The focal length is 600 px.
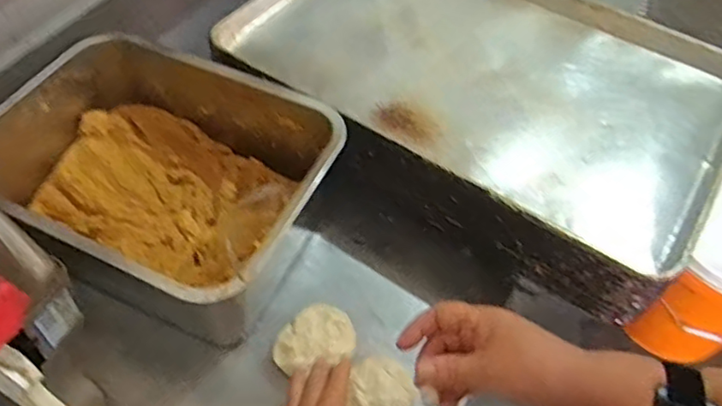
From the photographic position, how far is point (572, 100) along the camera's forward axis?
767 millimetres

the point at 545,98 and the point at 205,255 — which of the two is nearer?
the point at 205,255

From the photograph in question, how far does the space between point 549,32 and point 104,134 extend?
2.025ft

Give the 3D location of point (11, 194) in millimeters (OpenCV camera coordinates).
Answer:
(-416, -11, 694)

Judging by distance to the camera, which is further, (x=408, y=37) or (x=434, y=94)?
(x=408, y=37)

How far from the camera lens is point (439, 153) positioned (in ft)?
2.260

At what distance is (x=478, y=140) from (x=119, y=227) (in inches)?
16.33

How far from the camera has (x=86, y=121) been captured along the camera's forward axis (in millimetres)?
708

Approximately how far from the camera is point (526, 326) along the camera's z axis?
440 mm

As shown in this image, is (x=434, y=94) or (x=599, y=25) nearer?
(x=434, y=94)

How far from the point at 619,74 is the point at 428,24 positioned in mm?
261

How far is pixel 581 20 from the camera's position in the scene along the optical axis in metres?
0.866

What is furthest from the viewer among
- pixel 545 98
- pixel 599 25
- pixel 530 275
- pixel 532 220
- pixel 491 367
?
pixel 599 25

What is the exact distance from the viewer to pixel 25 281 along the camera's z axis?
36.5 centimetres

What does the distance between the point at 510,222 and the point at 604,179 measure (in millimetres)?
146

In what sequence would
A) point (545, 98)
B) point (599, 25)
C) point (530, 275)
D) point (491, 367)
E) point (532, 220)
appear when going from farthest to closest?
point (599, 25) > point (545, 98) > point (530, 275) > point (532, 220) > point (491, 367)

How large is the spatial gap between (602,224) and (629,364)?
26.5 cm

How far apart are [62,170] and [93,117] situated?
7.3 cm

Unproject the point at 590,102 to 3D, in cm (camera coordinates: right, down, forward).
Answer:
(28.7, -12.8, 76.9)

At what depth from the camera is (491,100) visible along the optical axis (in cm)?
73.6

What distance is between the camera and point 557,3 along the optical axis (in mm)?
873

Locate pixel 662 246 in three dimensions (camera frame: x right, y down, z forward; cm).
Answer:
(30.9, 4.3, 64.1)

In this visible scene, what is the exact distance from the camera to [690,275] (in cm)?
129.7
